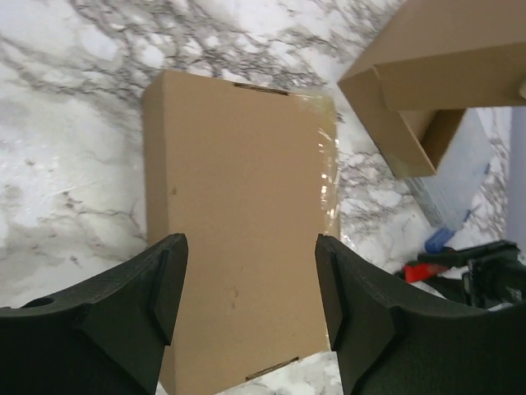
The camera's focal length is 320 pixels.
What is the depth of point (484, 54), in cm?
30.6
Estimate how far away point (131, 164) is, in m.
0.287
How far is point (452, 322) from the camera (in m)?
0.044
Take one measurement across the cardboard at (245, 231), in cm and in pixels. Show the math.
Actual size ≈ 16.8 cm
Endpoints: (148, 233), (322, 231)
Size in pixels = √((322 − 148)² + (233 − 231)²) = 174 px
